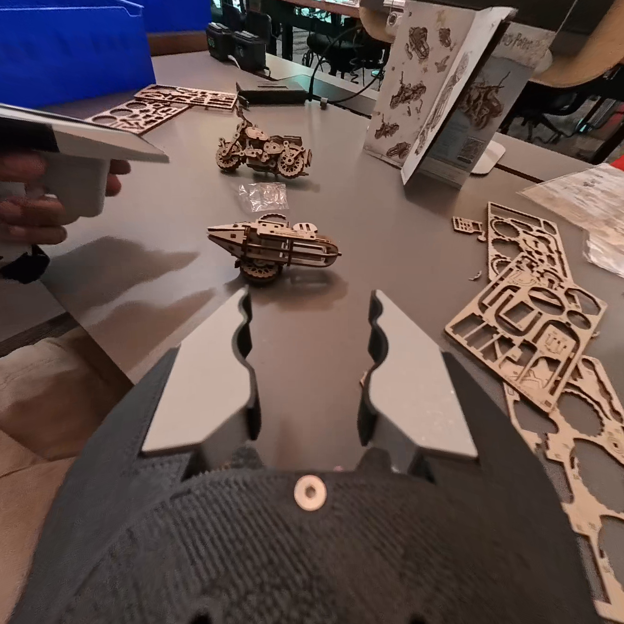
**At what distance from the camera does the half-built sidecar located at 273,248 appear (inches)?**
8.7 in

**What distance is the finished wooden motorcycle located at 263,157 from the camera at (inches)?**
13.1 in

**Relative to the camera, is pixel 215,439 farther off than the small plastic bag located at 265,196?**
No

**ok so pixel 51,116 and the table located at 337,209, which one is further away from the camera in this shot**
The table located at 337,209

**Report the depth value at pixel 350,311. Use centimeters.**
23.5 cm

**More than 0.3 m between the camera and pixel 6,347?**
Yes

